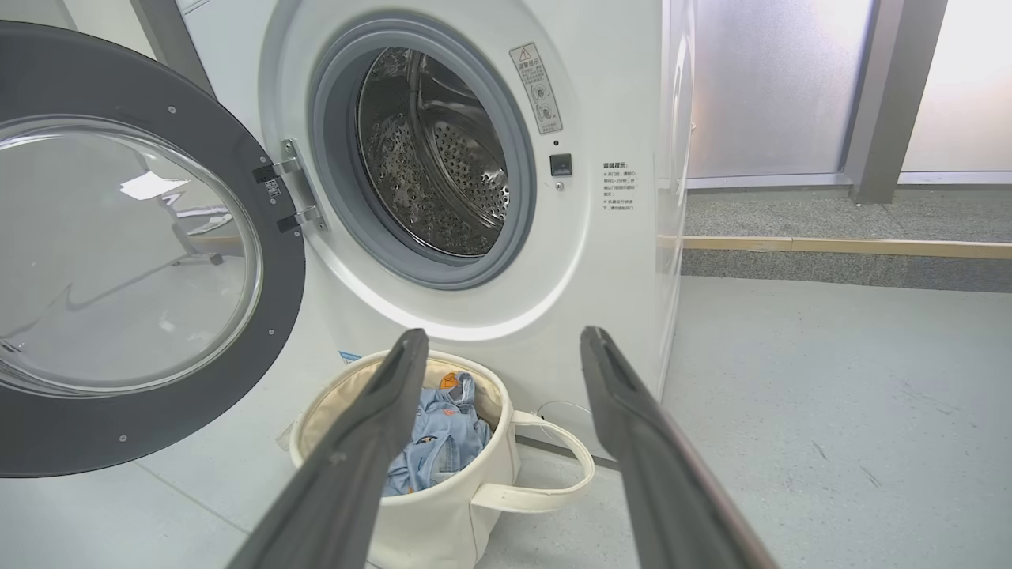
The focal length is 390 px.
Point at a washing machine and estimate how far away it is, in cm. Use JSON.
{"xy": [427, 156], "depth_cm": 78.0}
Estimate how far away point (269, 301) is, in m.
0.521
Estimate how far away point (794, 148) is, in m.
0.978
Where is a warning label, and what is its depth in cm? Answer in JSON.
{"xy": [525, 56], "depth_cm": 34.4}
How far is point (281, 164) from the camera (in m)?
0.522
